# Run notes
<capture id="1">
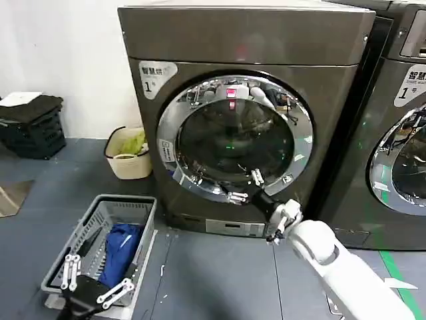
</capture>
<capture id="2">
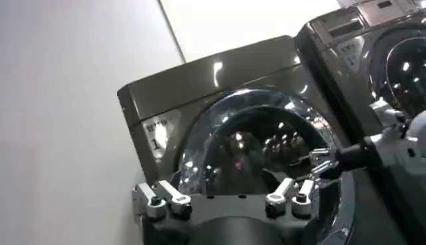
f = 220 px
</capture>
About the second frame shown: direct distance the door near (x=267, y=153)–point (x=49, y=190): 1.30 meters
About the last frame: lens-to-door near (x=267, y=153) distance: 0.71 meters
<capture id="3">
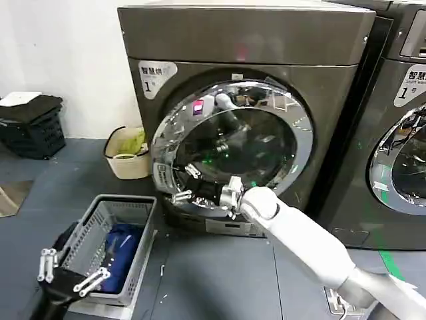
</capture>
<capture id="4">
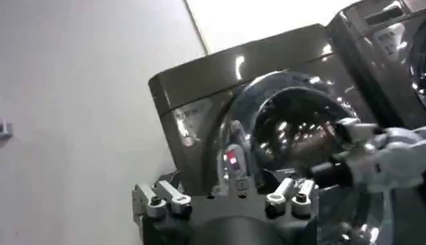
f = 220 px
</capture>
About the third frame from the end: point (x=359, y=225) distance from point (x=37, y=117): 1.76 meters
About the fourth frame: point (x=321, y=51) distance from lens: 0.77 meters
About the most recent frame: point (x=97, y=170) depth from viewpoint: 1.37 meters
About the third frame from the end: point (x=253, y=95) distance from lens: 0.69 meters
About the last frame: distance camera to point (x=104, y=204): 1.32 meters
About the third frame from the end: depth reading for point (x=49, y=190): 1.27 meters
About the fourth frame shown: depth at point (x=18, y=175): 1.32 meters
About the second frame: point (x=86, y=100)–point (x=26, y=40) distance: 0.62 meters
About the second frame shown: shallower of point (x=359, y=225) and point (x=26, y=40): point (x=359, y=225)
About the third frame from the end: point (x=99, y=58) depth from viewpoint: 1.58 meters
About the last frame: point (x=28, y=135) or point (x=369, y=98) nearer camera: point (x=369, y=98)
